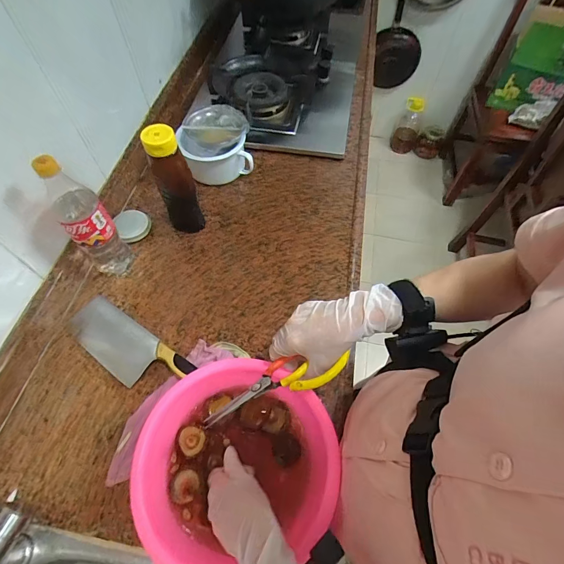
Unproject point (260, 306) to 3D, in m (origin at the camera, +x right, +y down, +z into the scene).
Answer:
(-0.040, 0.046, 0.618)

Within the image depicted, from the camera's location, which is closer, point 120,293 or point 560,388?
point 560,388

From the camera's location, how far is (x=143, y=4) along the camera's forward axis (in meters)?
0.79

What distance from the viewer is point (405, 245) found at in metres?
1.67

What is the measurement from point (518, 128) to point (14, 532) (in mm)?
1910

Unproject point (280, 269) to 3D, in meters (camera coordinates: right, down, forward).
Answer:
(-0.003, -0.026, 0.661)

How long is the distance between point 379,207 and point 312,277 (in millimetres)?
1343

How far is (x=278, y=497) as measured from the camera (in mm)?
435

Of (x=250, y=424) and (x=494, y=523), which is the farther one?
(x=250, y=424)

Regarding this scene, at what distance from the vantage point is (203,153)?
0.69 meters

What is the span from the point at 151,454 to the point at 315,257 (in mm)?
441

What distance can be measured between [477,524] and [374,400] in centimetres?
19.5

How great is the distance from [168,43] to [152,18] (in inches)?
2.26

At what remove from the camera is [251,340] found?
587 mm

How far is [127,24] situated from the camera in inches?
27.99

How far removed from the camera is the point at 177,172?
59.5cm

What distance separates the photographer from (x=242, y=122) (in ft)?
2.32

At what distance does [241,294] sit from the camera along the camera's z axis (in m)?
0.63

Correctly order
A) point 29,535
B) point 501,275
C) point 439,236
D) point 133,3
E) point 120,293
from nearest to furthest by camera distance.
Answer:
point 501,275 < point 29,535 < point 120,293 < point 133,3 < point 439,236

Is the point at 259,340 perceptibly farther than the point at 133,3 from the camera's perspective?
No

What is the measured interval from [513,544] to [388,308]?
0.23 meters

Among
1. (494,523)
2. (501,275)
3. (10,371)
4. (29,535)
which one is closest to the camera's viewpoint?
(494,523)

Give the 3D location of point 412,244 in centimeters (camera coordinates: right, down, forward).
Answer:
(66.1, -18.8, 167.4)
